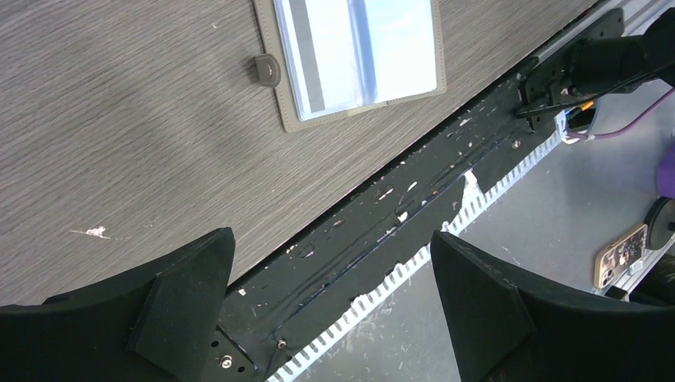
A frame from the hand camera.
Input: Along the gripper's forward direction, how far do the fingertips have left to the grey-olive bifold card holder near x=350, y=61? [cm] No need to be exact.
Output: Looks like 18 centimetres.
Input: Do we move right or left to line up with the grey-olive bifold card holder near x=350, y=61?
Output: Easy: right.
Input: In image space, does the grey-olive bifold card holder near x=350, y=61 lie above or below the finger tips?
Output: In the photo, the grey-olive bifold card holder near x=350, y=61 is above the finger tips.
